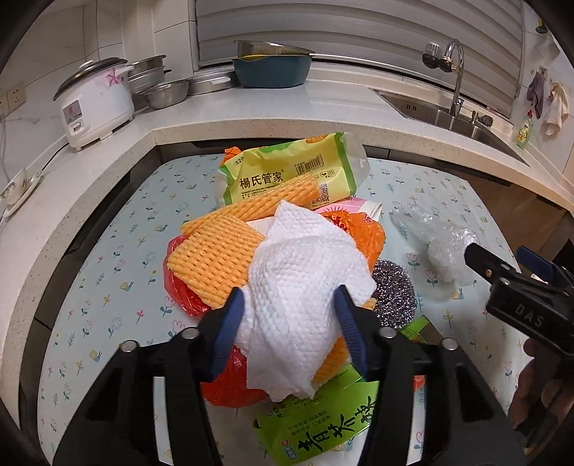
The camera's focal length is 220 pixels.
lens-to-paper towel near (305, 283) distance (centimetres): 12
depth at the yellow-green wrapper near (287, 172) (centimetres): 23
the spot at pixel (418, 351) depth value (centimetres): 6
